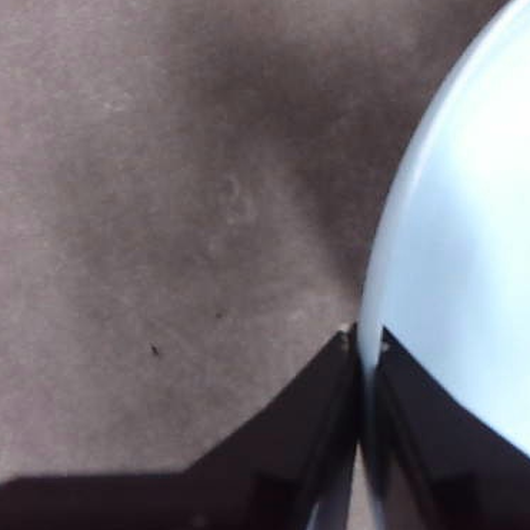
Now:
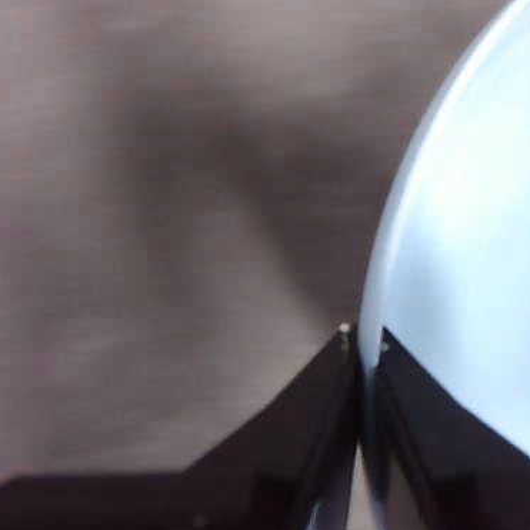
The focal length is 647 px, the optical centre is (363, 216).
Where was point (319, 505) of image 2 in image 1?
on the gripper
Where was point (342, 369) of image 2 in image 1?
on the gripper
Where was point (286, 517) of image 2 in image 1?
on the gripper
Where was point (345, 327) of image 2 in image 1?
on the gripper
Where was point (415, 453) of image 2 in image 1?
on the gripper
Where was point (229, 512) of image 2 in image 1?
on the gripper
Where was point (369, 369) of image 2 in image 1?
on the gripper
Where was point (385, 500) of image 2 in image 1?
on the gripper
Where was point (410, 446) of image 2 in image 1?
on the gripper
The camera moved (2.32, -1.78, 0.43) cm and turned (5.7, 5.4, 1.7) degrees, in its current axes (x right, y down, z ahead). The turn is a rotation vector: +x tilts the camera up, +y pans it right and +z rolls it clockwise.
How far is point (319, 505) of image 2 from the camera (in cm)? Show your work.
In image 1: it moves with the camera, so can't triangulate
Estimated depth ~ 8.8 cm
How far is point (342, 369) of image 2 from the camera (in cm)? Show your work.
In image 1: it moves with the camera, so can't triangulate
Estimated depth ~ 11.0 cm
